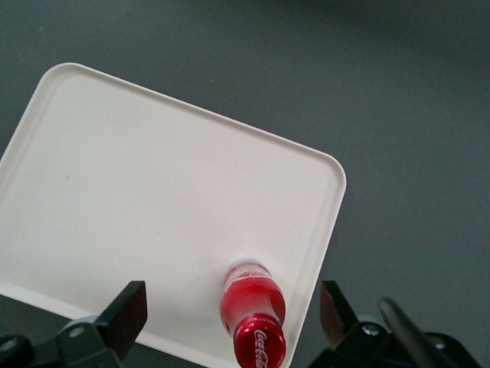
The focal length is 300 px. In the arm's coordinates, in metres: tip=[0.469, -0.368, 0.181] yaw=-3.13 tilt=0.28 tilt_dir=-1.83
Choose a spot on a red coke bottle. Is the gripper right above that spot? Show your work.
Red coke bottle: pixel (253, 307)
Spot straight below the gripper: (229, 253)
Gap right in the picture ≈ 0.015 m
Gap up in the picture ≈ -0.023 m
Picture right, in the arm's axes = (cos(yaw), sin(yaw)) = (cos(-3.13), sin(-3.13)) = (-1.000, -0.012)
Picture up, in the arm's axes = (-sin(yaw), cos(yaw)) = (0.012, -1.000)
Move = gap right * picture right + gap up * picture up = 0.015 * (-1.000, -0.012) + (-0.023) * (0.012, -1.000) = (-0.015, 0.023) m
New position = tip + move = (0.469, -0.368) + (-0.015, 0.023) = (0.454, -0.345) m
Length of the move = sqrt((-0.015)^2 + 0.023^2) = 0.027 m
Lined up (within 0.02 m)? 0.027 >= 0.02, so no
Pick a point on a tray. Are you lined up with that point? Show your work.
Tray: pixel (130, 183)
Spot straight below the gripper: (229, 253)
Gap right in the picture ≈ -0.112 m
Gap up in the picture ≈ 0.081 m
Picture right, in the arm's axes = (cos(yaw), sin(yaw)) = (cos(-3.13), sin(-3.13)) = (-1.000, -0.012)
Picture up, in the arm's axes = (-sin(yaw), cos(yaw)) = (0.012, -1.000)
Move = gap right * picture right + gap up * picture up = -0.112 * (-1.000, -0.012) + 0.081 * (0.012, -1.000) = (0.113, -0.080) m
New position = tip + move = (0.469, -0.368) + (0.113, -0.080) = (0.582, -0.448) m
Length of the move = sqrt(0.113^2 + (-0.080)^2) = 0.138 m
Lined up (within 0.02 m)? 0.138 >= 0.02, so no
